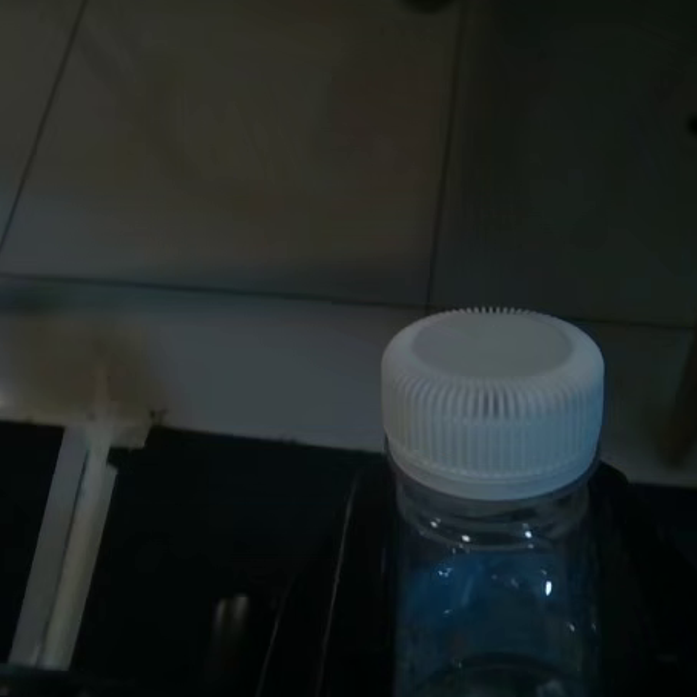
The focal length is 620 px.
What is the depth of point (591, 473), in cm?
7.6
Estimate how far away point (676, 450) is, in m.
0.566
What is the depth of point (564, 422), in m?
0.069
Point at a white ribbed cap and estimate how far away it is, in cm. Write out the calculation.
Location: (493, 393)
Edge pixels: (383, 405), (602, 405)
Apparent span = 602 − 383 = 219 px
True span ≈ 2.6 cm
Distance = focal length × true span / apparent span = 620 × 2.6 / 219 = 7.4 cm
